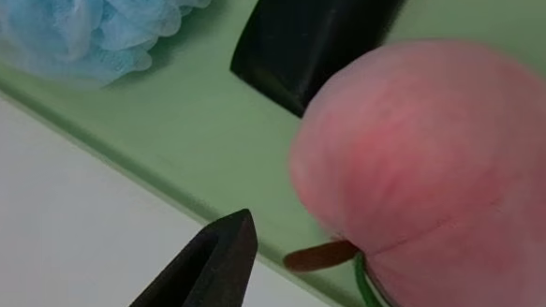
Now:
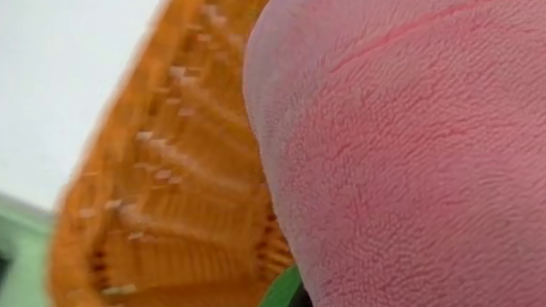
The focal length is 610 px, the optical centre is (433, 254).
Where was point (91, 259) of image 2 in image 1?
out of view
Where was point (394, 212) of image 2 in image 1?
moved
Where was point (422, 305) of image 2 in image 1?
moved
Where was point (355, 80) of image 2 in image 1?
moved
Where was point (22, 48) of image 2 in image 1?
out of view
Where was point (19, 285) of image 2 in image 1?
out of view
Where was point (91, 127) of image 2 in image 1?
out of view
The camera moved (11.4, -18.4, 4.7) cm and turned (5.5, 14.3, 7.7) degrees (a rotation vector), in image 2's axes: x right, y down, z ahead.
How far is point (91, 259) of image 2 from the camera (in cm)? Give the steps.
Match in image 1: out of view, so can't triangulate
Depth: about 19.3 cm
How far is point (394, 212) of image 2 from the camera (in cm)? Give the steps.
Match in image 1: it moved, so can't triangulate
Depth: about 7.4 cm
